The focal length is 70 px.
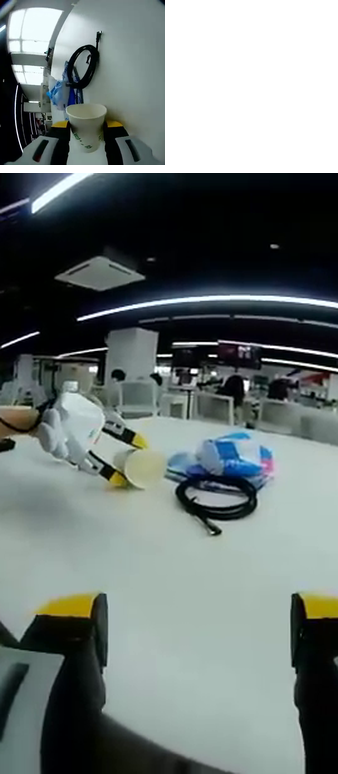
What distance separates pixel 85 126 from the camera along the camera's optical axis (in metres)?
0.080

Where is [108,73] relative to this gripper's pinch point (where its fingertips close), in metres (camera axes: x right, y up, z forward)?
(0.038, 0.074, 0.005)

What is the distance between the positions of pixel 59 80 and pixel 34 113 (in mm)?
5409

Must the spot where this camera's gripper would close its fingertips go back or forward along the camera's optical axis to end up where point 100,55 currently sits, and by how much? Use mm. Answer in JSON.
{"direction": "forward", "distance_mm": 26}

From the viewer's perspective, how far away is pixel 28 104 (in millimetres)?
3987

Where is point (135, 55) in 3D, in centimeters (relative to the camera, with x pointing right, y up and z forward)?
(7.6, 4.2, 8.1)

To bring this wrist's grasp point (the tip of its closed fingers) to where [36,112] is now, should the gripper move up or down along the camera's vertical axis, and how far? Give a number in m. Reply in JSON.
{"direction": "down", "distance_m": 1.956}

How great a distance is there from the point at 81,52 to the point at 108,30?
0.361ft

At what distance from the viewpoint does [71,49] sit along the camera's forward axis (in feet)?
1.077

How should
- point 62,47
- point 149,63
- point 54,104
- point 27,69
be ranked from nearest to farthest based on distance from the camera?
point 149,63 < point 54,104 < point 62,47 < point 27,69

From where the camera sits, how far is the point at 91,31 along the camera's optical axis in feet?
0.622

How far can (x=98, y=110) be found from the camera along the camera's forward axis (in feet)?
0.367

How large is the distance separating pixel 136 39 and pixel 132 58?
0.035 metres

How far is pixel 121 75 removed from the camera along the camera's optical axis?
0.102 m

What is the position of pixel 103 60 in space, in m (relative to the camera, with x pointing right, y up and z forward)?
(0.042, 0.045, 0.139)

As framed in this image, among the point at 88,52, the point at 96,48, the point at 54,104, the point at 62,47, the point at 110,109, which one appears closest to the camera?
the point at 110,109

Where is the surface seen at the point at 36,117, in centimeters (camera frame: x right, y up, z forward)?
(-341.8, -243.3, 406.1)

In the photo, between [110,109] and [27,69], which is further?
[27,69]

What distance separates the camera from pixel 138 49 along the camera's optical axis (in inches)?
2.94

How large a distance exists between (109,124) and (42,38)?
108.78 inches

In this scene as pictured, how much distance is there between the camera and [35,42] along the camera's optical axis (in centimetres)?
188.0

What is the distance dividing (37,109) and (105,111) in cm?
559.3

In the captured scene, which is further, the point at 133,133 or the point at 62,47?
the point at 62,47

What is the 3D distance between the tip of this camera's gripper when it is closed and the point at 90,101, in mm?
45

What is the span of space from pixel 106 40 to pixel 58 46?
2.915 feet

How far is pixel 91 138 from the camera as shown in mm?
82

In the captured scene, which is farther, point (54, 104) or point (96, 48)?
point (54, 104)
